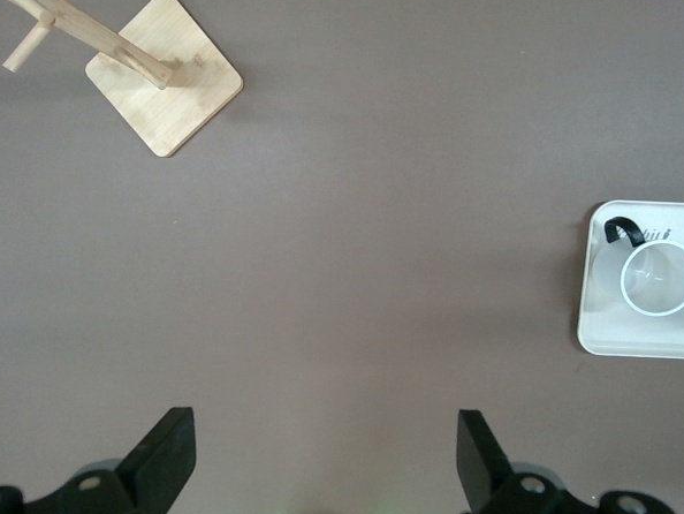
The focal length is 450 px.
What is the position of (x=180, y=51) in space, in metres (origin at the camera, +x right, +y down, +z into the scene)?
(-0.219, -0.279, 0.612)

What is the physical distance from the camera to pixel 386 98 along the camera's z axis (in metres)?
0.610

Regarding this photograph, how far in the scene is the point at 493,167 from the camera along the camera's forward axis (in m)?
0.613

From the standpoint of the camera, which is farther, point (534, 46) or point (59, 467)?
point (59, 467)

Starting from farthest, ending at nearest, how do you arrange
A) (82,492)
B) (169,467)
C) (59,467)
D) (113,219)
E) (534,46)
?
(59,467)
(113,219)
(534,46)
(169,467)
(82,492)

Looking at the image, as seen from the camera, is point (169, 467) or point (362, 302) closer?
point (169, 467)

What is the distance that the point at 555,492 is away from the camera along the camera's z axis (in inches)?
3.93

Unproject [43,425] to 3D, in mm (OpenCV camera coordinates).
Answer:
(-471, 266, 705)

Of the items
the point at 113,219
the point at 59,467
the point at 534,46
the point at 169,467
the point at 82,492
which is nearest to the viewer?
the point at 82,492

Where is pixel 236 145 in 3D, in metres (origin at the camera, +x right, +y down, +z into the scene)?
(-0.147, -0.155, 0.631)

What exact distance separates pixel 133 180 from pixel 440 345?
50.4 cm

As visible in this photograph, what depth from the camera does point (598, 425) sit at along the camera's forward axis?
25.53 inches

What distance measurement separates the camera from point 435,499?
680 mm

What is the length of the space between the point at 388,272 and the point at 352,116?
0.728ft

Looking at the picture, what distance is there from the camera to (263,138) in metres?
0.628

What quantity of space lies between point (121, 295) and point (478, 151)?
0.558 m

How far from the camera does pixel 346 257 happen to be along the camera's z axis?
64.1 cm

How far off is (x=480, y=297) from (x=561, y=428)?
0.237 meters

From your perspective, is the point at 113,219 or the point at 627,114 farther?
the point at 113,219

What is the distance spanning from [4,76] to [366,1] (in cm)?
51.7

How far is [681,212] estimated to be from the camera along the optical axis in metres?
0.601

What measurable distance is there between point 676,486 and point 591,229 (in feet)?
1.383

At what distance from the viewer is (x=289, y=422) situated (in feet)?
2.226
